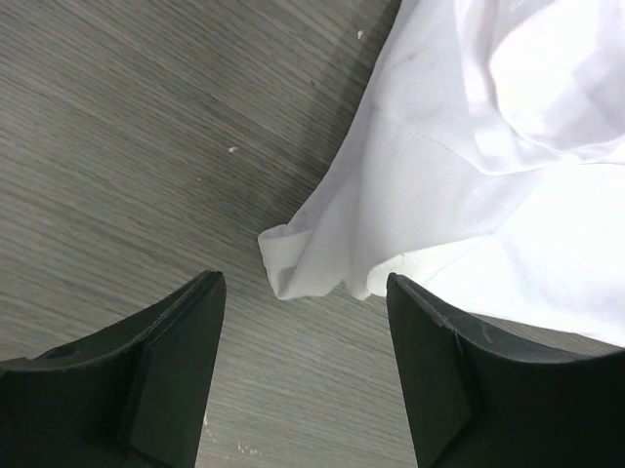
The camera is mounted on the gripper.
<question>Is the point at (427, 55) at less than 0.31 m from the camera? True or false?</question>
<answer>True.</answer>
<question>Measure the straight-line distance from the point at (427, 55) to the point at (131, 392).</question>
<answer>~0.149 m</answer>
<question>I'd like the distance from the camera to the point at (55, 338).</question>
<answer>Maybe 0.162 m.</answer>
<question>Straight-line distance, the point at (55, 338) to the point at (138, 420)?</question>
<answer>0.115 m or so.</answer>
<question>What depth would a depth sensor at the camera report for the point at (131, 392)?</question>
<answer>Roughly 0.073 m from the viewpoint.</answer>
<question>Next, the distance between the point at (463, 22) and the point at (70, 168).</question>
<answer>Around 0.173 m.</answer>
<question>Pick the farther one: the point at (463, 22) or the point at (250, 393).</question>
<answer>The point at (250, 393) is farther.</answer>
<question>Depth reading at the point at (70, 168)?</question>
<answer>The depth is 0.147 m.</answer>
